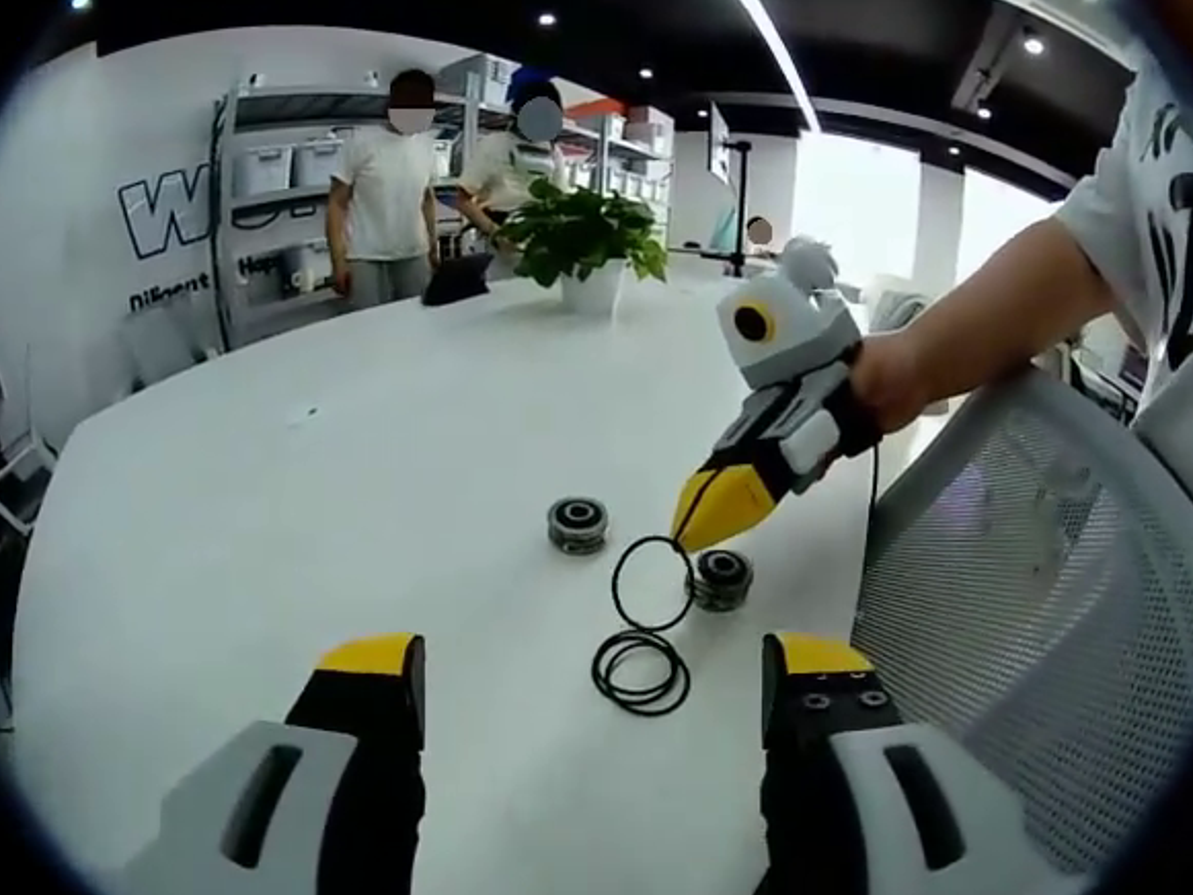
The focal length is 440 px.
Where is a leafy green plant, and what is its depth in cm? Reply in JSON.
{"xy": [567, 235], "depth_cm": 80.5}
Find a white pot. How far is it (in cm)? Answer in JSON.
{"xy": [594, 296], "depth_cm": 89.9}
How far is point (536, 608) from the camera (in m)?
0.240
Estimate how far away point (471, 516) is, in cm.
31.0
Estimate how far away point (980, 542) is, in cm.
20.5
